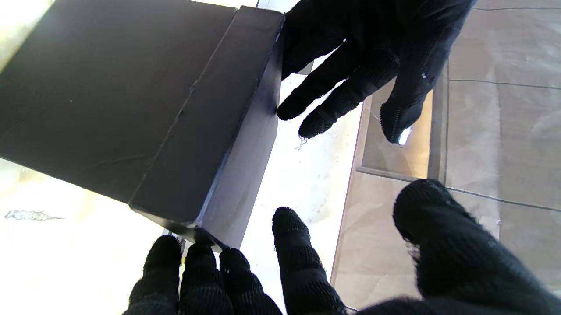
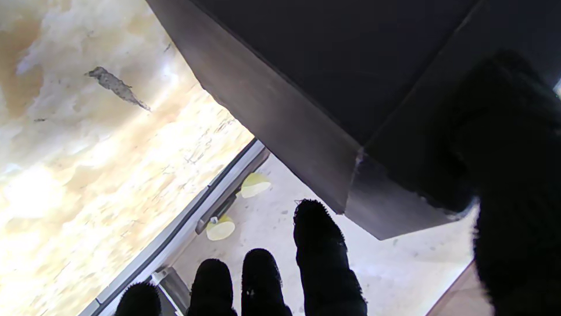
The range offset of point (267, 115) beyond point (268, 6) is 5.4 centimeters.
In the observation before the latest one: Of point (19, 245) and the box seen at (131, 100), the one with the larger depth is point (19, 245).
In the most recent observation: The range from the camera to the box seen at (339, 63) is 8.9 centimeters.
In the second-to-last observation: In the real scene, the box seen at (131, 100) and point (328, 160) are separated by 39.5 centimeters, point to point.
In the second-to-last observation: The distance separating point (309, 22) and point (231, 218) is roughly 14.6 centimeters.
